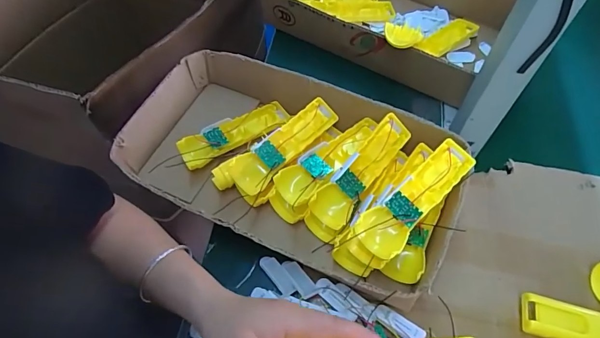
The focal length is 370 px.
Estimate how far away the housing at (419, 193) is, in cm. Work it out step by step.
Edge pixels: (456, 143), (357, 258)
True span ≈ 17.0 cm
Span in the image = √((456 − 357)² + (258 − 143)²) = 152 px
Distance from the camera = focal length × true span / span in the image = 370 × 17.0 / 152 = 41.4 cm
